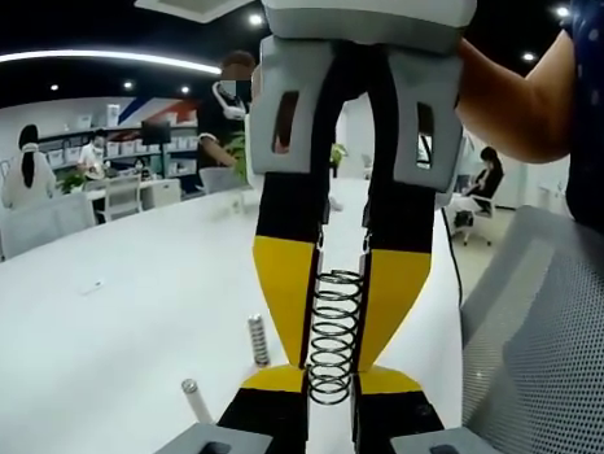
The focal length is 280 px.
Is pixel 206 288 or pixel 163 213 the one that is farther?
pixel 163 213

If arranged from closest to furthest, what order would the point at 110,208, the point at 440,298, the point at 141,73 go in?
the point at 440,298
the point at 110,208
the point at 141,73

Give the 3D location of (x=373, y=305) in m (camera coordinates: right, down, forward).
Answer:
(0.022, 0.025, 0.081)

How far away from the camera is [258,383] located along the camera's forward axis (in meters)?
0.084

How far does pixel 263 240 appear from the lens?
0.086 meters

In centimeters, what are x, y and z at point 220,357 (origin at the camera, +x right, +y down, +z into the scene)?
(-9.1, 13.8, 26.2)

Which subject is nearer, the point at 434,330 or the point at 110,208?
the point at 434,330

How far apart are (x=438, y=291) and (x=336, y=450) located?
30.0 cm

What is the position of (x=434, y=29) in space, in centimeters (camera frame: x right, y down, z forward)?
(4.6, -7.5, 7.3)

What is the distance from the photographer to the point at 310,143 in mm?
89

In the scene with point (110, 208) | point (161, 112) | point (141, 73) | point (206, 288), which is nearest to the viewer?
point (206, 288)

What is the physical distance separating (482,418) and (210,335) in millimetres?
310

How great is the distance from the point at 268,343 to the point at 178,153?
5.027 metres

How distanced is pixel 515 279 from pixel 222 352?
0.346 metres

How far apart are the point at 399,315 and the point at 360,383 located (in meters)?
0.028

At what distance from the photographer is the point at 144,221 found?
92.4cm

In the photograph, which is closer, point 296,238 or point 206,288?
point 296,238

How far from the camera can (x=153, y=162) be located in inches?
163.62

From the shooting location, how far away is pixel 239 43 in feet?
11.054

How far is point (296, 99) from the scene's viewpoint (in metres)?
0.092

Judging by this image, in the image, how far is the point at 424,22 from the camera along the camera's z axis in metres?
0.072

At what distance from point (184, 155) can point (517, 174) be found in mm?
6121

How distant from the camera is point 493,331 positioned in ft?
0.780
